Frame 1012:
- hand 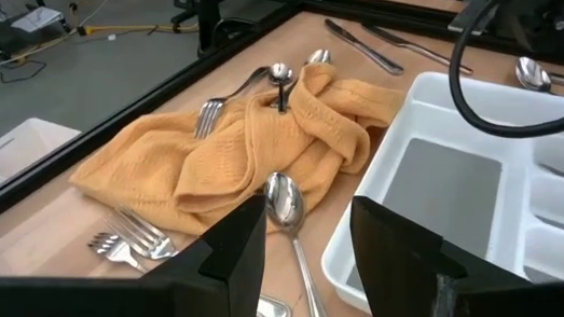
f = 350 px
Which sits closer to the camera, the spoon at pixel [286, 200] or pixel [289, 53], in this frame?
The spoon at pixel [286, 200] is closer to the camera.

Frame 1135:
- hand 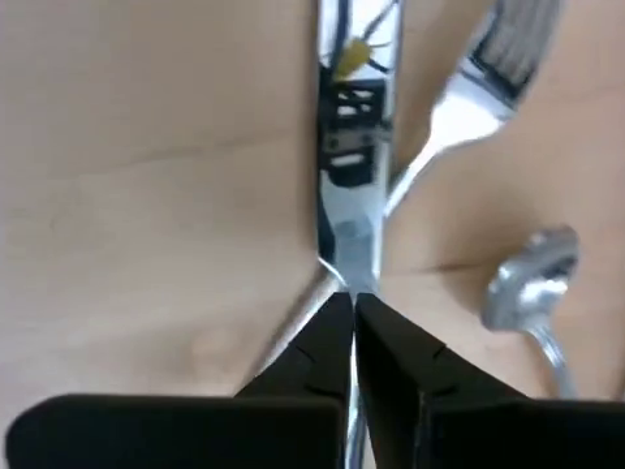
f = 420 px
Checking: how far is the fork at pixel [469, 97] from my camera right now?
The fork at pixel [469, 97] sits about 107 millimetres away.

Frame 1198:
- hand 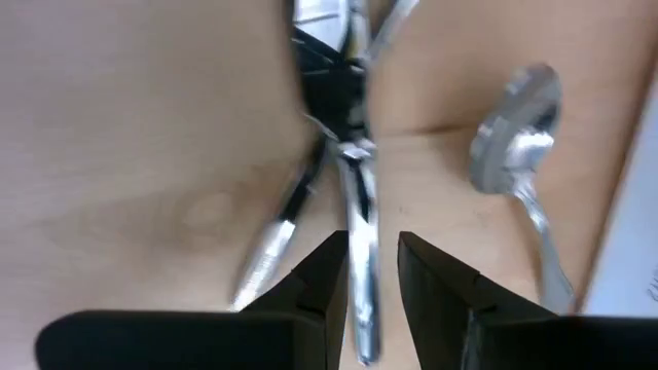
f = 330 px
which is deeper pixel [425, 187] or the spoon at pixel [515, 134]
Pixel [425, 187] is deeper.

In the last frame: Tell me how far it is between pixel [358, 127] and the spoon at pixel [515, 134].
My estimate is 47 millimetres.

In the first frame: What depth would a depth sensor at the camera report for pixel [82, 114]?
That's 2291 millimetres.

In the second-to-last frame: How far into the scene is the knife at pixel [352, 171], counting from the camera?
Around 105 millimetres.

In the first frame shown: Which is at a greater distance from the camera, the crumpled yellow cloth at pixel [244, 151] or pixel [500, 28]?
Probably pixel [500, 28].

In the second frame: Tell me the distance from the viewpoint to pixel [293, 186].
It's about 112 millimetres away.

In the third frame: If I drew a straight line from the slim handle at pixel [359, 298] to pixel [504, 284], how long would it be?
Best guess: 89 millimetres.

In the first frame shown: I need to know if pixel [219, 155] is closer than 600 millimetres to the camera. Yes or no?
yes

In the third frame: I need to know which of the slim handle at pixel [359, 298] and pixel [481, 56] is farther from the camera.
That would be the slim handle at pixel [359, 298].

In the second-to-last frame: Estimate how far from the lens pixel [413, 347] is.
Close to 73 millimetres.

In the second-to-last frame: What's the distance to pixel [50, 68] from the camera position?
Pixel [50, 68] sits about 84 millimetres away.

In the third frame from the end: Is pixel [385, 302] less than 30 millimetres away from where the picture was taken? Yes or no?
no

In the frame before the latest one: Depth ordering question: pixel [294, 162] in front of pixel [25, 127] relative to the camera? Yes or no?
no

